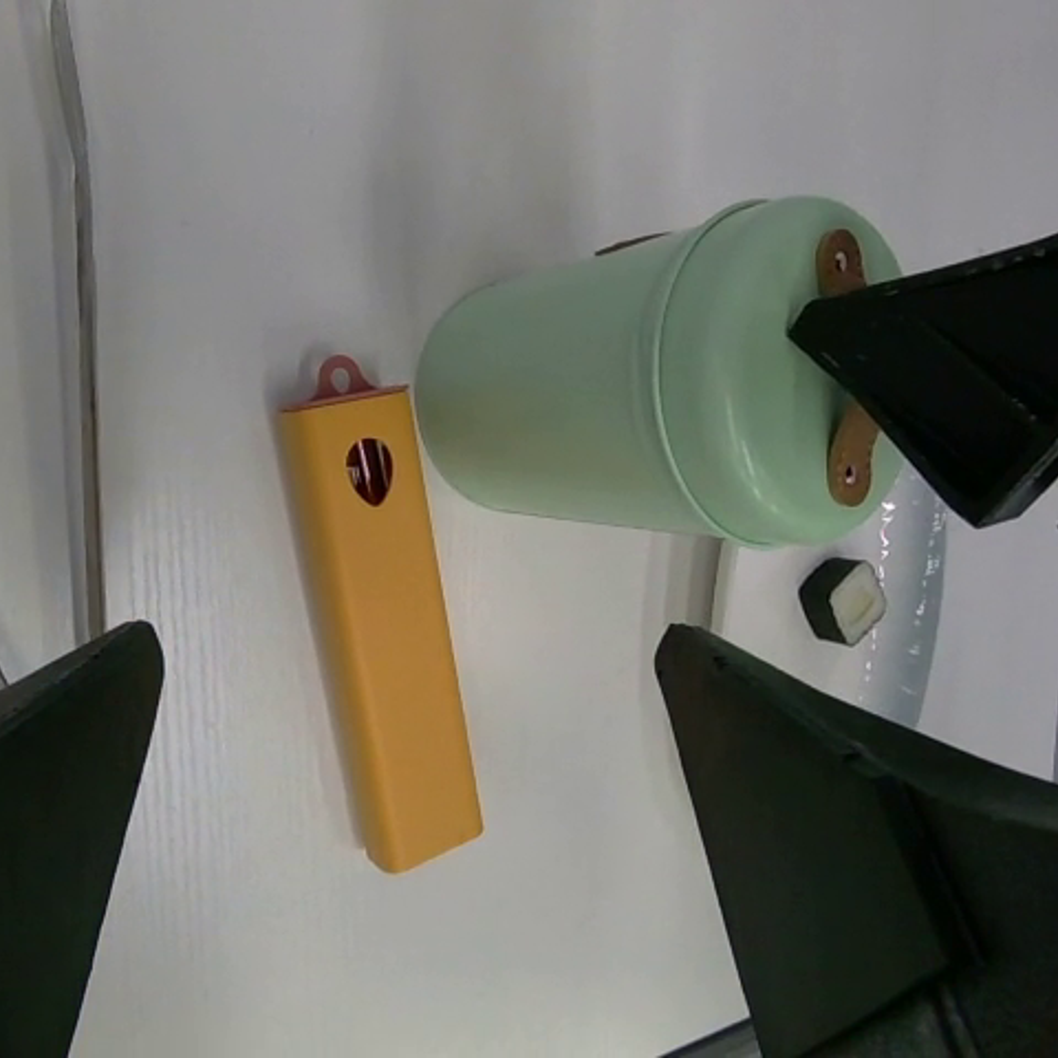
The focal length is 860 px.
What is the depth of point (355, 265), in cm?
35.7
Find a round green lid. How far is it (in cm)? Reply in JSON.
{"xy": [748, 406], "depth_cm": 24.4}
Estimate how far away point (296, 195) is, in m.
0.342
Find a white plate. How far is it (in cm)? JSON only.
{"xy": [880, 673], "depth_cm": 54.0}
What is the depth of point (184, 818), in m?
0.339
